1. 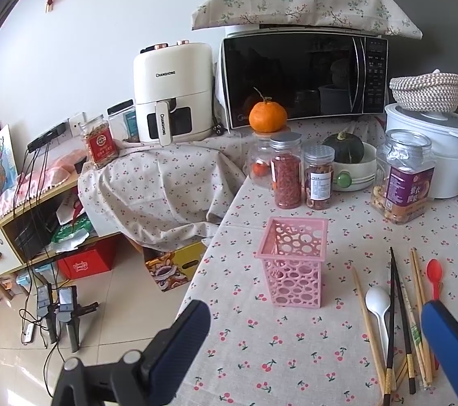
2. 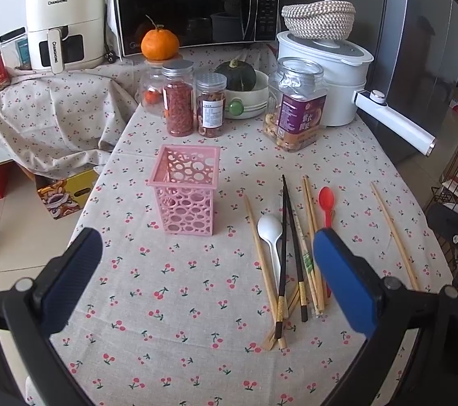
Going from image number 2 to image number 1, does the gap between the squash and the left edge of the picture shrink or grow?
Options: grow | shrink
grow
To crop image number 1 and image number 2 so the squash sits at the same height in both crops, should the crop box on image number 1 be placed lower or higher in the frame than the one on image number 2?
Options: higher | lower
lower
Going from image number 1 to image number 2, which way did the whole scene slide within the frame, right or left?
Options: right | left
left
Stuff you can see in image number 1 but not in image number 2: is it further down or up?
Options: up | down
up
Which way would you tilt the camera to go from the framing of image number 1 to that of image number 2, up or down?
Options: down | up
down
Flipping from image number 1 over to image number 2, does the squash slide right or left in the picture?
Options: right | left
left
